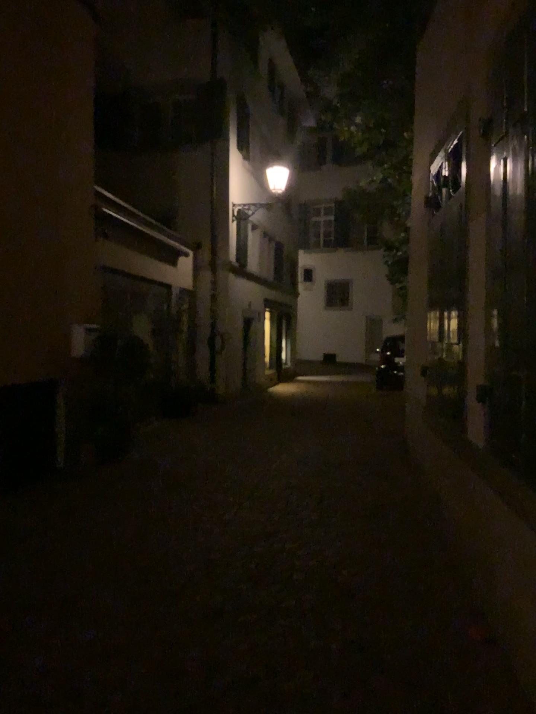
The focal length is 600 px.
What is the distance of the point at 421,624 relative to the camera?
3115 mm

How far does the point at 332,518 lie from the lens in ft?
15.9

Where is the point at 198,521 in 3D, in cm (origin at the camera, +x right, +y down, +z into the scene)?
(-54, 137, 475)

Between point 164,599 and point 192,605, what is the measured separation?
0.58 ft

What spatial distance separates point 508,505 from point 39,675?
2.38 metres

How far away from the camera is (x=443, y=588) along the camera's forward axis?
3.53 m

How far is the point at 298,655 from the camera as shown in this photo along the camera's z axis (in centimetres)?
285

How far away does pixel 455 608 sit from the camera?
3.29 m

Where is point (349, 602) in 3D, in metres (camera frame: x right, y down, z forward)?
(0.46, 1.43, 3.38)

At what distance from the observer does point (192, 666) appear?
2.77 meters

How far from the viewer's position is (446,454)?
14.5 feet

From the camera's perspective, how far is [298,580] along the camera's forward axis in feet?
12.1

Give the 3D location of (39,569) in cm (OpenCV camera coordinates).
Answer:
(-142, 137, 374)

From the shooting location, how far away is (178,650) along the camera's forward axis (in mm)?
2906
